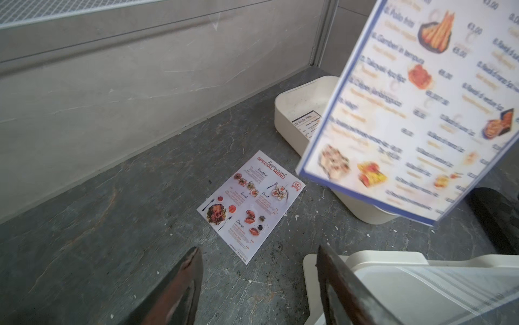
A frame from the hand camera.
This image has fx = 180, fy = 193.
**If you want to line up with the sheet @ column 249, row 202, is it a left or a right move?**
left

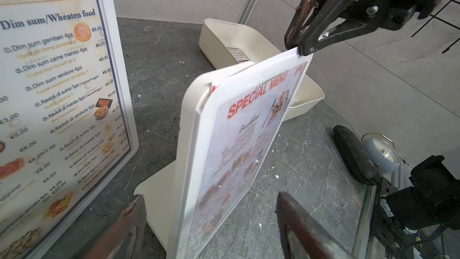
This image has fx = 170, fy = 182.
**If you want to line up with the red-headed SPECIAL MENU sheet @ column 247, row 130, is it a left or a right move?**
right

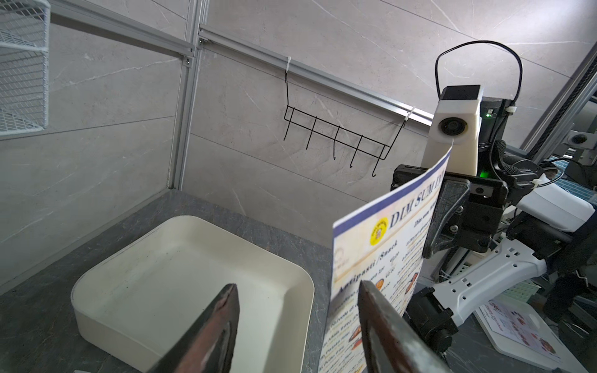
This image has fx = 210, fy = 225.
**If you want to line up with the cream tray @ column 97, row 268, is it a left or a right move?**
left

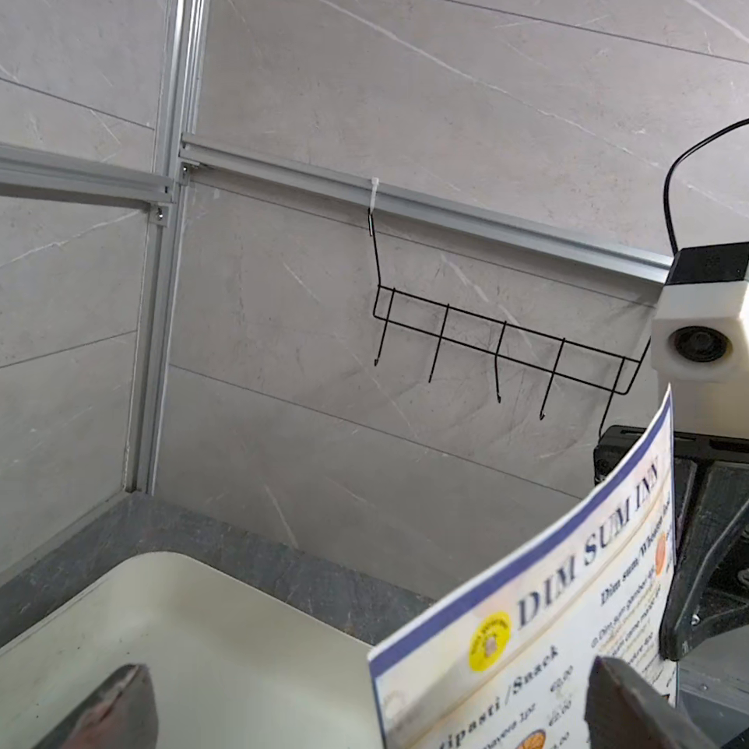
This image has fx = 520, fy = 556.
**If you want to line up with the upright menu @ column 479, row 731, is it a left or a right move?**
right

